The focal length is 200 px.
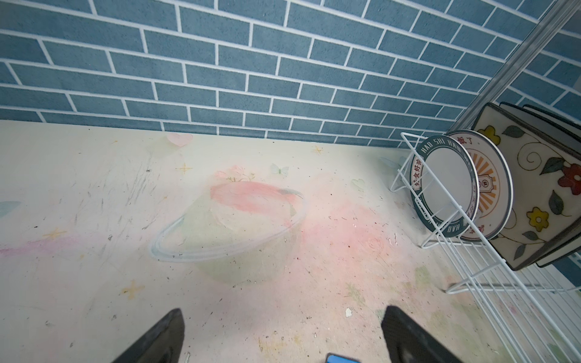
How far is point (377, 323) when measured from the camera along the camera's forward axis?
0.291 meters

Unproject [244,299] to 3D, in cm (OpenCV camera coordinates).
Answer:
(-5.1, 12.6, 27.4)

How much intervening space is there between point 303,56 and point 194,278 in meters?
0.448

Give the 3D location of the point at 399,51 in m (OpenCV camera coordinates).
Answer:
(0.272, -0.318, 0.472)

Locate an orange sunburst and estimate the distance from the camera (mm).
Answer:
[494, 188], 327 mm

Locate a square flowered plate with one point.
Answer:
(541, 188)

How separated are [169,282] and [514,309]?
0.568m

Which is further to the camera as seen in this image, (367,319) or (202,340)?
(367,319)

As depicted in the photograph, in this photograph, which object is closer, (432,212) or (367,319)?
(367,319)

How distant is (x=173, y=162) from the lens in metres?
0.403

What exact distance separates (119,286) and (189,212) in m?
0.128

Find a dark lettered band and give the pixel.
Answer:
(438, 143)

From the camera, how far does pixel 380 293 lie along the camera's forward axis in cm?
32.1

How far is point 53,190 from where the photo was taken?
314 millimetres

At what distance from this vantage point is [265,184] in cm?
41.9

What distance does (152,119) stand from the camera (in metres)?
0.462

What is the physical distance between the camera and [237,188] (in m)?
0.394

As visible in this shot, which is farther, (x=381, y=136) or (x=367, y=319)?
(x=381, y=136)

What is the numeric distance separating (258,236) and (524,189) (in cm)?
43.8

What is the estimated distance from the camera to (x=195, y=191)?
37.0 centimetres
